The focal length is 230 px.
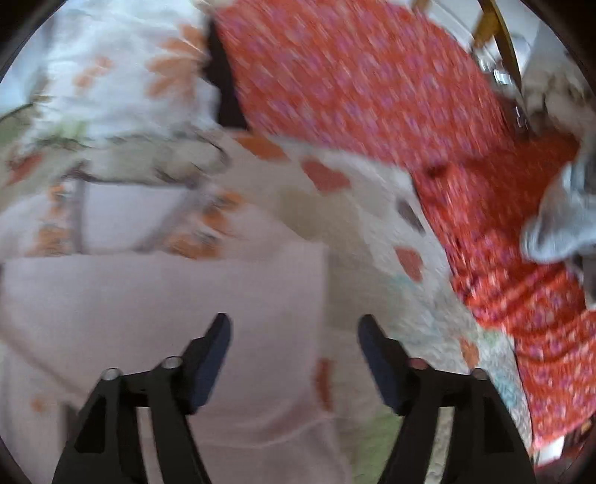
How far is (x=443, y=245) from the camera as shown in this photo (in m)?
0.33

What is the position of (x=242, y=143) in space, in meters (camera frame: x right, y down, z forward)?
(-0.075, -0.162, 0.296)

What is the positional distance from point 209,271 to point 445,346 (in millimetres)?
264

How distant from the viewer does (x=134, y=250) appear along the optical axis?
0.15 metres

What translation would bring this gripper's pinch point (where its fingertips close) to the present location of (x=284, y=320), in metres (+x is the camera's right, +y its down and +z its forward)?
(-0.008, 0.012, 0.037)

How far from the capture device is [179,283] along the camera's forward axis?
0.497 ft

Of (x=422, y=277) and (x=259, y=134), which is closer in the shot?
(x=422, y=277)

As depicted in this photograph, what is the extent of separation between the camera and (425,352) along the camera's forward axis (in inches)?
7.79

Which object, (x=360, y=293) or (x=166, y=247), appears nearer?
(x=166, y=247)

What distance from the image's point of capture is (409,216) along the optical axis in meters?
0.34

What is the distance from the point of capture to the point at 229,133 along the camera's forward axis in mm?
304

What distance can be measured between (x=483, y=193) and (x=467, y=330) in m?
0.33

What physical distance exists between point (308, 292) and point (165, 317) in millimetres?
114

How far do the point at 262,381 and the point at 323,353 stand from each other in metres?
0.05

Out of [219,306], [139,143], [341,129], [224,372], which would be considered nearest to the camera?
[224,372]

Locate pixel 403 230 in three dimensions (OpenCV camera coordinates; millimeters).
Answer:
(159, -37, 307)

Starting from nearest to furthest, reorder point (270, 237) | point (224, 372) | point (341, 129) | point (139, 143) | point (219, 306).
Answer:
point (224, 372) → point (219, 306) → point (270, 237) → point (139, 143) → point (341, 129)

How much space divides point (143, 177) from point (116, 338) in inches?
6.79

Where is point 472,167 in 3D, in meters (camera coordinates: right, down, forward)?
(0.413, -0.205, 0.383)

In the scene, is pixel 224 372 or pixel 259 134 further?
pixel 259 134

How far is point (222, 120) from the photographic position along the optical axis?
35.9cm

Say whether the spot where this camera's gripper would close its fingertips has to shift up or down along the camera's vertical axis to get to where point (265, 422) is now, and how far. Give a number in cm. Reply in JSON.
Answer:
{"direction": "down", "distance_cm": 6.8}

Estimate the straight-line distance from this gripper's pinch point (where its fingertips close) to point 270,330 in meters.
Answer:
0.04

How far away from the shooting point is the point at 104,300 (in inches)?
4.71

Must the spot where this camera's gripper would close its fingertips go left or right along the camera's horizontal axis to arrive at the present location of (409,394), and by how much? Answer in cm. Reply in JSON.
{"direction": "right", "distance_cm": 3.7}

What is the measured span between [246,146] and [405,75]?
1.117ft

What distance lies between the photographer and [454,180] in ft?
1.24
